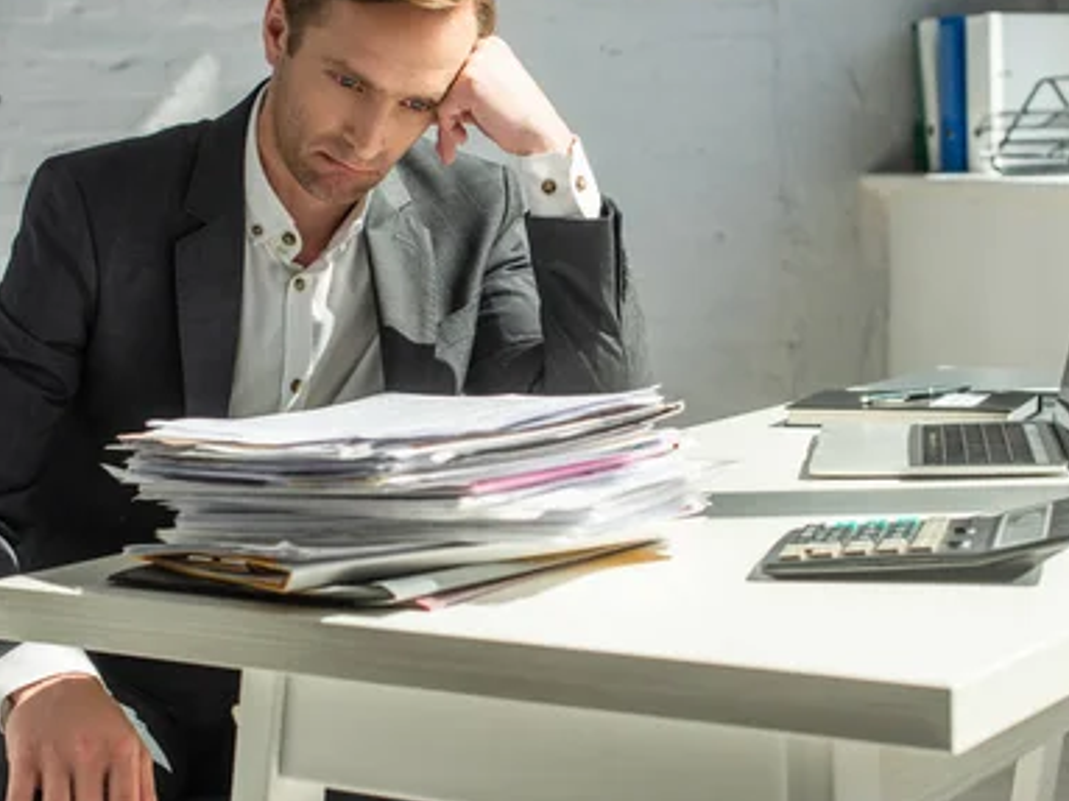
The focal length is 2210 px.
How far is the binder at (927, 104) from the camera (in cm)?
413.3
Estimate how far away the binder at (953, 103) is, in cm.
403.1
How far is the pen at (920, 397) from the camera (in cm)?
214.6
